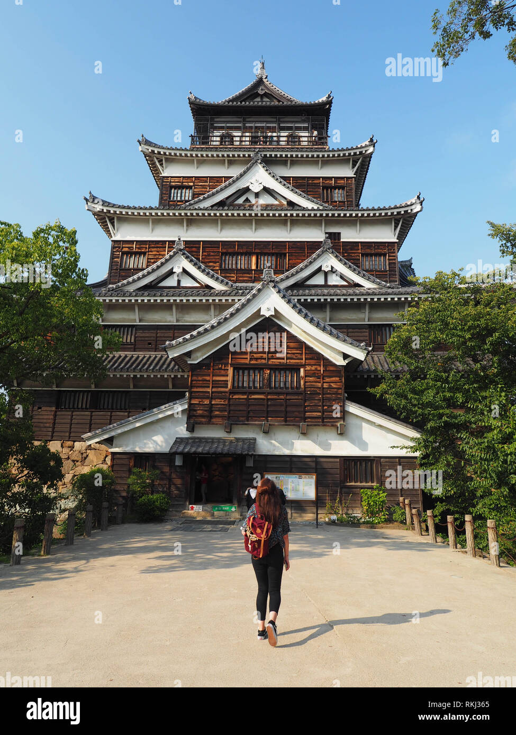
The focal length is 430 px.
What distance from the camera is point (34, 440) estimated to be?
64.2 feet

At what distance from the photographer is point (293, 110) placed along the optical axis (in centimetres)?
3072

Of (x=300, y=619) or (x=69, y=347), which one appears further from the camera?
(x=69, y=347)

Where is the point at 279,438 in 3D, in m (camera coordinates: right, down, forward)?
(0.83, 2.78, 16.86)

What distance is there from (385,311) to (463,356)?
323 inches

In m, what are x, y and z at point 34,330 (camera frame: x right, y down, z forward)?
(-5.61, -0.92, 10.77)

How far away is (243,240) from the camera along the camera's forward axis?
83.6ft

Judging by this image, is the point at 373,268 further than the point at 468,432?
Yes

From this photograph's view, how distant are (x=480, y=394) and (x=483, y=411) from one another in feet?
1.86

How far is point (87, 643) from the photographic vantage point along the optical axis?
4906 millimetres

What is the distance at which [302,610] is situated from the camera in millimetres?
6234

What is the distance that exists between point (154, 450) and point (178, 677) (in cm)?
1324

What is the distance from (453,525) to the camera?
1191cm

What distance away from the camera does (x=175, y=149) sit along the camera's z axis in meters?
27.3

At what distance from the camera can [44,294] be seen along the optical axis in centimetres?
1083

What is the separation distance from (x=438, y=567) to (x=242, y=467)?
865 centimetres

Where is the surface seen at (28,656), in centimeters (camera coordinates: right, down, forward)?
(-243, 306, 454)

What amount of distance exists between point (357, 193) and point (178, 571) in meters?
29.0

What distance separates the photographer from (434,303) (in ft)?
49.6

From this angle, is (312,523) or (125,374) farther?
(125,374)

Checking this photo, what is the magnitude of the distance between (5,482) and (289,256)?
19143 millimetres
